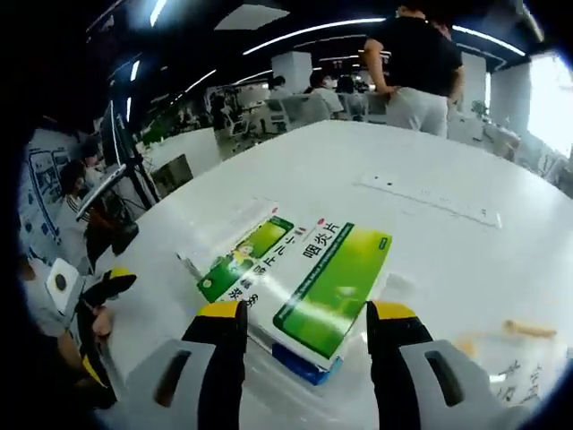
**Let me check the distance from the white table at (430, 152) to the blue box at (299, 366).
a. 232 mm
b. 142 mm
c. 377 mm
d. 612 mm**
d

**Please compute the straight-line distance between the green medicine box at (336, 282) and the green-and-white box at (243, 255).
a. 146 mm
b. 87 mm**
b

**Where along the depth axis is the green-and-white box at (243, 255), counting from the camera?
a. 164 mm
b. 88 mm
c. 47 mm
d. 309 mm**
a

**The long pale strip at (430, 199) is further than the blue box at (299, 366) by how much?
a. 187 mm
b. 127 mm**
a

